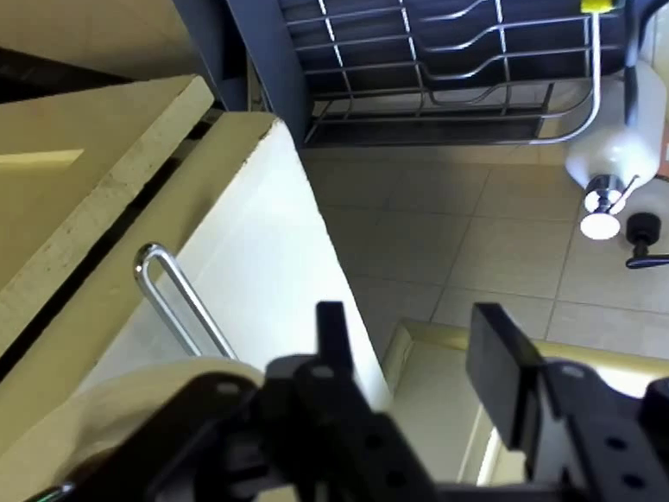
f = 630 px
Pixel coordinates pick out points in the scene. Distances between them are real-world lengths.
From the point at (164, 397) to the point at (222, 420) it is 103 millimeters.
From the point at (388, 119) to the point at (616, 211) it is 252 millimeters.
From the point at (419, 381) to the point at (150, 373) it is 423 millimeters.
